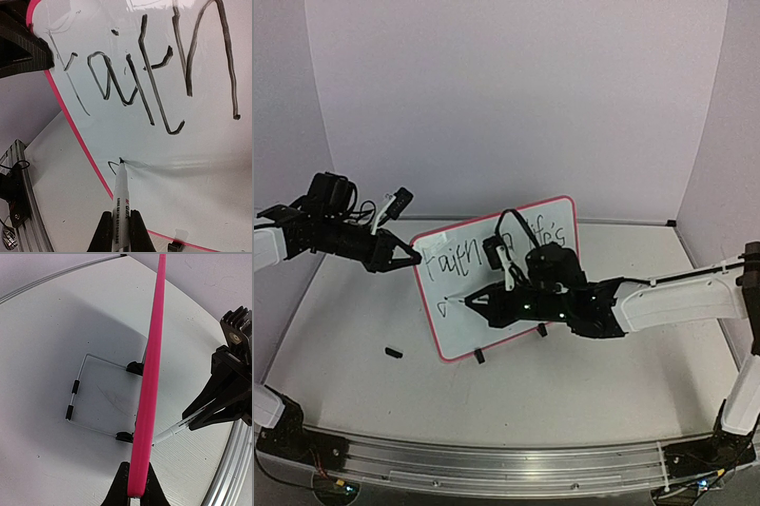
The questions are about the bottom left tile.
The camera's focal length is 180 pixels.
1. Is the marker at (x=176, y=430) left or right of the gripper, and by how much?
41 mm right
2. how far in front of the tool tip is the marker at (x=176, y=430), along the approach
79 mm
